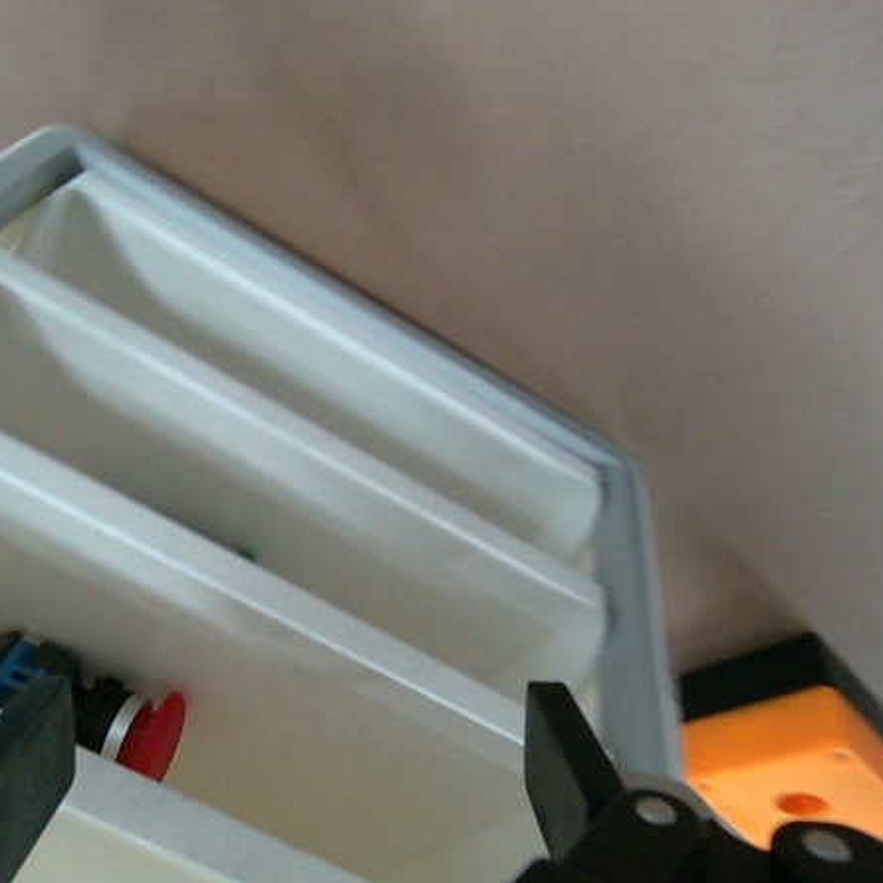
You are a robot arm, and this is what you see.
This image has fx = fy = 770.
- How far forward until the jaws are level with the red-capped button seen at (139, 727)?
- Around 8.2cm to go.
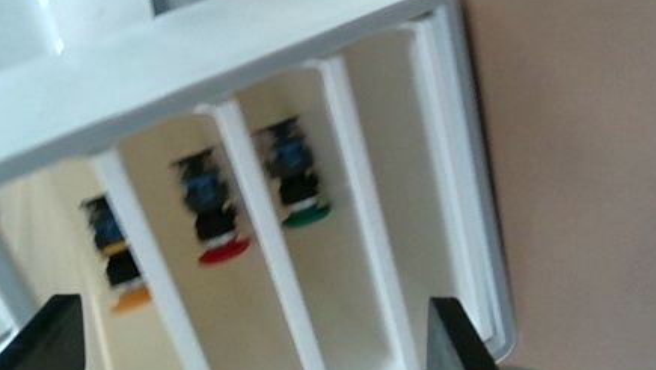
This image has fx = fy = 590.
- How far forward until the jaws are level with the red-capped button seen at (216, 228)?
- Around 24.5cm to go.
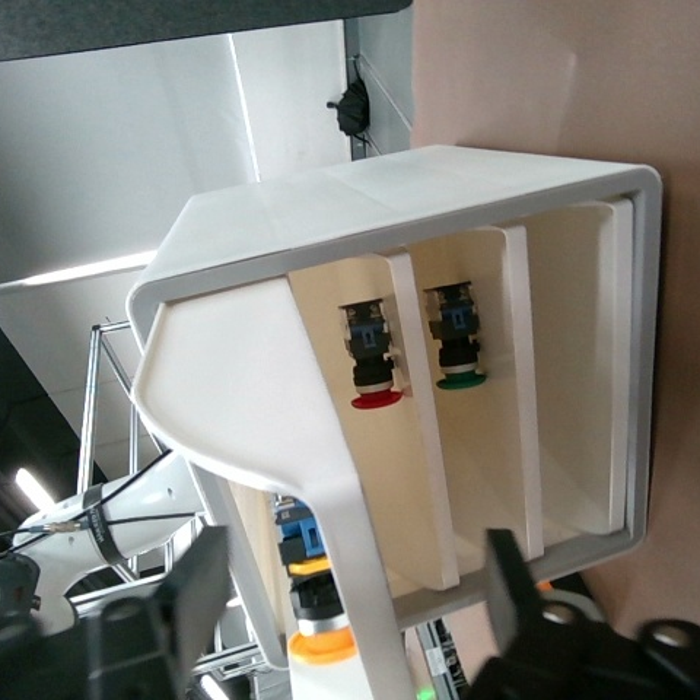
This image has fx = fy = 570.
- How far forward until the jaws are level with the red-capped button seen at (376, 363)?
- Around 25.5cm to go.
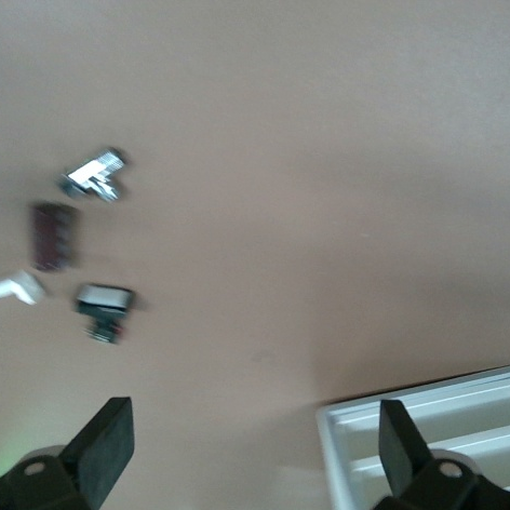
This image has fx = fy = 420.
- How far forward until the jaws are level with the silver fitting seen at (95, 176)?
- Around 21.6cm to go.
